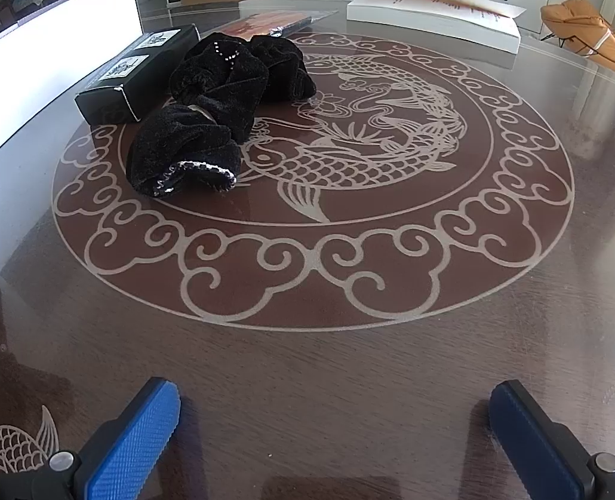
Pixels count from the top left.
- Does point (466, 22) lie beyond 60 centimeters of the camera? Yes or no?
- No
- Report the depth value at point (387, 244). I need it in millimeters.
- It's roughly 152 millimeters from the lens.
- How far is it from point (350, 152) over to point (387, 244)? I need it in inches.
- I'd say 2.7 inches.
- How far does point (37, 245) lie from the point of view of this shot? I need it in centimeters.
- Roughly 16.7 centimeters.
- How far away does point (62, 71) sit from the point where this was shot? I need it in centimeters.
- Around 30.8 centimeters.
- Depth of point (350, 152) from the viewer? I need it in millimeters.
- Roughly 195 millimeters from the viewpoint.
